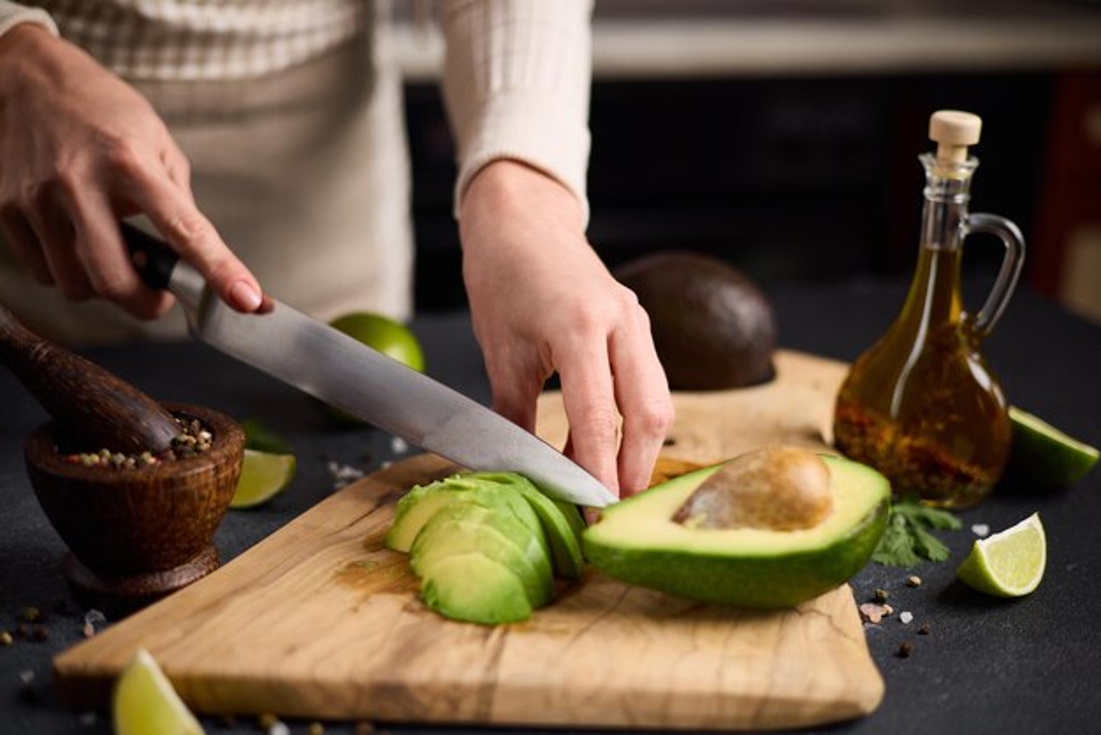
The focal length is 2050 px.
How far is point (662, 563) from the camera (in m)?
0.787
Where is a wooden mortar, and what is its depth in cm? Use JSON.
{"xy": [136, 512], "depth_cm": 78.8}
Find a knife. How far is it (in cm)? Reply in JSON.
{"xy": [361, 380], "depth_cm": 90.2}
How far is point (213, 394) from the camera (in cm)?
104.5
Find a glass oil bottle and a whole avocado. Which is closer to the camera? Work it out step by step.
Glass oil bottle: at (936, 350), depth: about 91.8 cm
Whole avocado: at (704, 320), depth: about 103.9 cm
Compare the depths: 91.8 < 103.9
Answer: glass oil bottle
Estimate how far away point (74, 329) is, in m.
1.160
